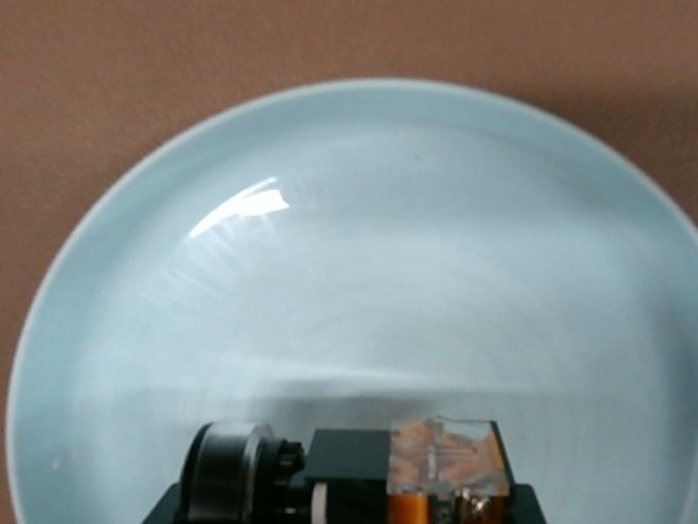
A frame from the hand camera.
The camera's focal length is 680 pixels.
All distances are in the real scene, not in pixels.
Give an estimate of the distance between the spot at pixel <288, 385> and the spot at pixel <44, 385>.
59 mm
Which is nearer in depth, the spot at pixel <84, 6> or the spot at pixel <275, 503>?
the spot at pixel <275, 503>
What's the depth of the spot at pixel <288, 385> in this frame?
175 mm
So how far away from us is the spot at pixel <44, 385> in this picture?
169 mm
Depth estimate for the spot at pixel <307, 403>, please.
175 mm
